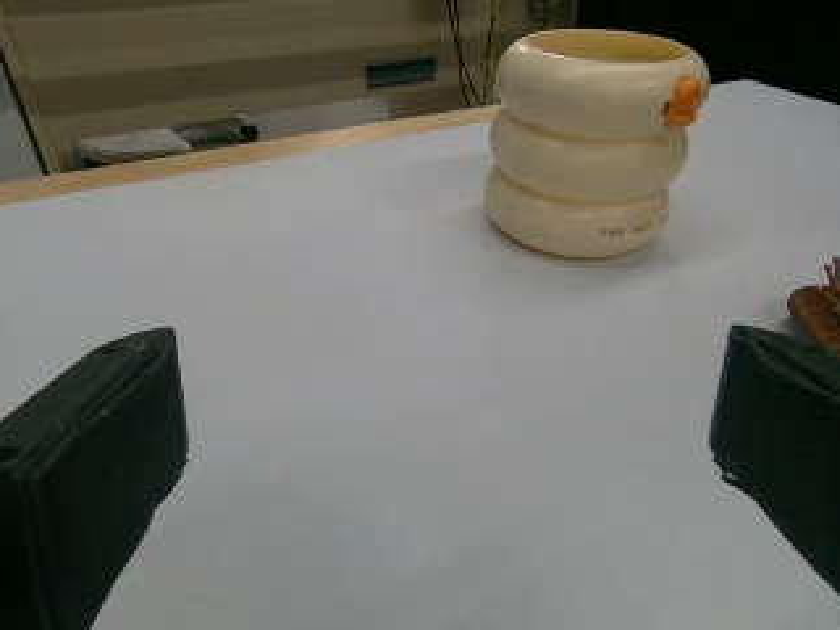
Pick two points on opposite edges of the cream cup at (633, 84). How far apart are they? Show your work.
Physical size ≈ 9.7 cm
Edges: (497, 84), (710, 84)
Apparent size = 710 - 497 = 213 px
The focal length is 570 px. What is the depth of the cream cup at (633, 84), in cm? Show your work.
Depth = focal length · physical size / apparent size = 570 · 9.7 / 213 = 26.0 cm
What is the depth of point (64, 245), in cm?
32.1
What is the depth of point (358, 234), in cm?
33.2
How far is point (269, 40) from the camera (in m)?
1.354
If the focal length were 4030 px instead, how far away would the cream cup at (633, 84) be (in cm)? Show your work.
Depth = focal length · physical size / apparent size = 4030 · 9.7 / 213 = 183.5 cm
